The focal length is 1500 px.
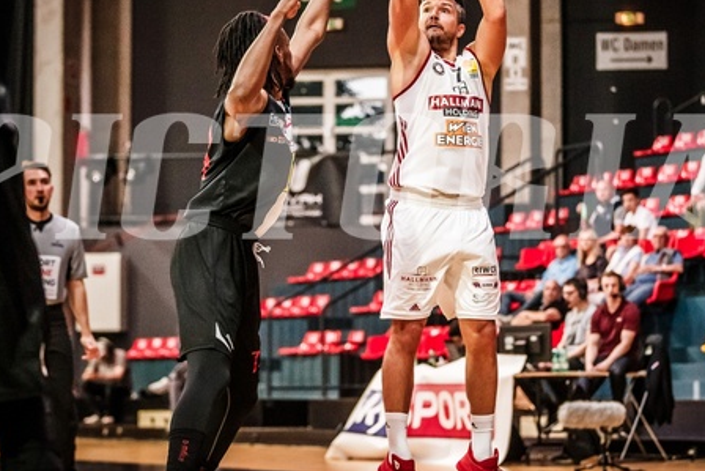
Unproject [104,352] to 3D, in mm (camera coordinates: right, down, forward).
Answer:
(-3224, 1513, 19629)

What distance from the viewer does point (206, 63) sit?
2321 centimetres

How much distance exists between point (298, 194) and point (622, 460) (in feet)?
31.3

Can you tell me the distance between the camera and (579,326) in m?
13.2

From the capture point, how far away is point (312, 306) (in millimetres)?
18782

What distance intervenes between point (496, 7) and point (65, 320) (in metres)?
2.88

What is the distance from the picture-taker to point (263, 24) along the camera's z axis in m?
5.51

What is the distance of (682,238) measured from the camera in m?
15.2

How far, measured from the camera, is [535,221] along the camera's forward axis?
728 inches

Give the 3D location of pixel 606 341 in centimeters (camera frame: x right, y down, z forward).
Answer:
(211, 88, 1243)

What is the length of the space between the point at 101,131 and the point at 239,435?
7.52 m

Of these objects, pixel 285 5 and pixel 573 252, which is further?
pixel 573 252

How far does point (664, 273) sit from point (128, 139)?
36.7 ft

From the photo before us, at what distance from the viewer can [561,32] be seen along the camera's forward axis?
21.9 meters

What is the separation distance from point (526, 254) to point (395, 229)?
11183 mm

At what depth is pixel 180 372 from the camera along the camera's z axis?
1761 centimetres

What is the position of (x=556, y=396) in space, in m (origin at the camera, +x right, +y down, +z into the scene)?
(1.78, 1.40, 13.08)

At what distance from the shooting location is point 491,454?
639 centimetres

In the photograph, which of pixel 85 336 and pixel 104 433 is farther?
pixel 104 433

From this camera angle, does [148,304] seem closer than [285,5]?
No

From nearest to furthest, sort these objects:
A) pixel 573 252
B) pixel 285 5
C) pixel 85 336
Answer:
pixel 285 5 < pixel 85 336 < pixel 573 252

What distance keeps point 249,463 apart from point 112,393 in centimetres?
763

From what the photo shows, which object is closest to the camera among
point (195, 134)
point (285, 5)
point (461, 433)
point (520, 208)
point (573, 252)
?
point (285, 5)
